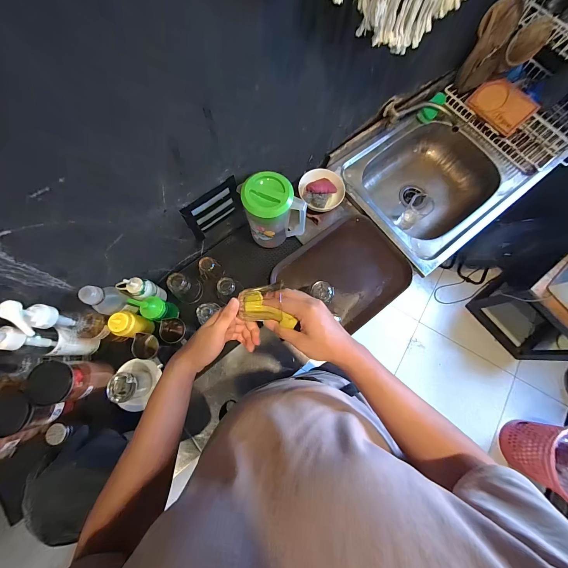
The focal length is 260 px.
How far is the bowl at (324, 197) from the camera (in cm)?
86.9
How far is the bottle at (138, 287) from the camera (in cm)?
71.3
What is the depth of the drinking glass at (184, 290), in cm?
77.5
